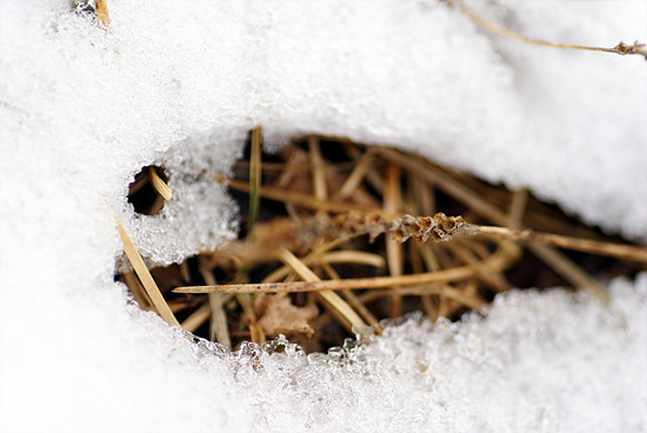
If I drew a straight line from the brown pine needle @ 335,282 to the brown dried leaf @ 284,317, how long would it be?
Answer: about 12 mm
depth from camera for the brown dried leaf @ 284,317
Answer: about 116 mm
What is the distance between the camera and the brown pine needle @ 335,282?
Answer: about 118 mm
